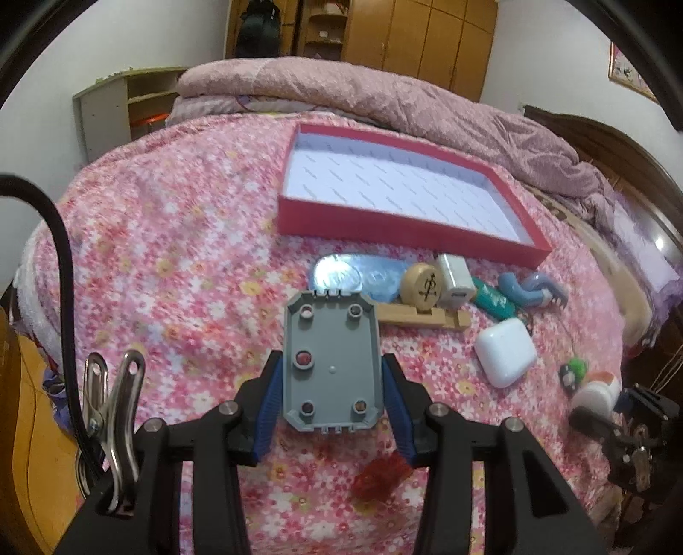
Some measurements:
In three-dimensional space, how far apart are the red trinket at (379, 474) and the blue oval card at (358, 280) (mm)? No need to be exact.

114 mm

Who's closer to the camera, the blue oval card at (358, 280) or the red trinket at (379, 474)?

the red trinket

Give me the depth of the grey plastic plate at (331, 363). Report lengths in mm. No need to be exact.

115 mm

From the camera's viewpoint, is the spot at pixel (217, 248) closer in than the spot at pixel (449, 132)? Yes or no?

yes

Tell me the distance between the camera and the red tray at (410, 232). Report lengths in mm. No need to be exact.

185 mm

